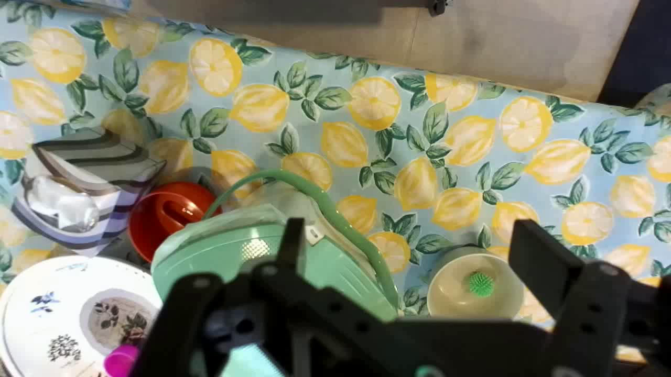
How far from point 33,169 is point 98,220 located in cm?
9.7

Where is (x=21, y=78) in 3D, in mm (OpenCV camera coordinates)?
(-448, -158, 548)

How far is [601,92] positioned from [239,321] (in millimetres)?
1555

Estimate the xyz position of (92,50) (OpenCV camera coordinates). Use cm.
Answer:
(-34.0, -19.3, 53.5)

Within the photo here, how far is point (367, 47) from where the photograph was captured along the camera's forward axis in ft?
4.104

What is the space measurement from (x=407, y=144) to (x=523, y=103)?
17.3 cm

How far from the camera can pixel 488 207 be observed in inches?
23.70

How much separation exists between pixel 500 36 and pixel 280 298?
1.364 m

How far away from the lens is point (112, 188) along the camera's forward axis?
45.5 centimetres

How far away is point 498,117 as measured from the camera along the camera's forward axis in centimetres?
55.6

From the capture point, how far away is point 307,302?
3.69 inches

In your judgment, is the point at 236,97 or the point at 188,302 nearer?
the point at 188,302

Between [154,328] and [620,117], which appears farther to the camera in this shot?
[620,117]

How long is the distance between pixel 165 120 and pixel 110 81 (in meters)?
0.090

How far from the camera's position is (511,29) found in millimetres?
1234

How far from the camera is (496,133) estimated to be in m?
0.564

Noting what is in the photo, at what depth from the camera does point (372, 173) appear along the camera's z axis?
588 mm

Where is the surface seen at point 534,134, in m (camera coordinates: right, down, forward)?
(0.290, -0.080, 0.563)

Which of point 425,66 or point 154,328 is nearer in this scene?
point 154,328

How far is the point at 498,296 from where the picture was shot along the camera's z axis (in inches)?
24.19

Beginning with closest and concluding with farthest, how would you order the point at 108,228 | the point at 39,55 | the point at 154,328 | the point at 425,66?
the point at 154,328, the point at 108,228, the point at 39,55, the point at 425,66

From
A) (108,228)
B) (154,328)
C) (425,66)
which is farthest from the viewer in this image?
(425,66)

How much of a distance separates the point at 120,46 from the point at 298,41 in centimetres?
78.5
